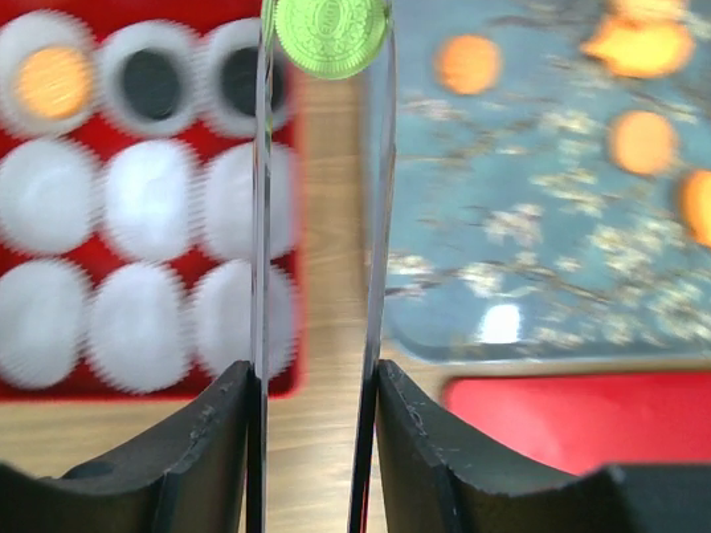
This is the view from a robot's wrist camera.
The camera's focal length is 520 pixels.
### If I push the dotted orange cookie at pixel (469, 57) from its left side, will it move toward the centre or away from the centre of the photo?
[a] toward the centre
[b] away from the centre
[b] away from the centre

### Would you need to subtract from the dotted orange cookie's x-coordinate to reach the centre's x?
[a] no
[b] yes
[b] yes

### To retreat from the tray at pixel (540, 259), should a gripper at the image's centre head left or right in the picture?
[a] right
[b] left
[b] left

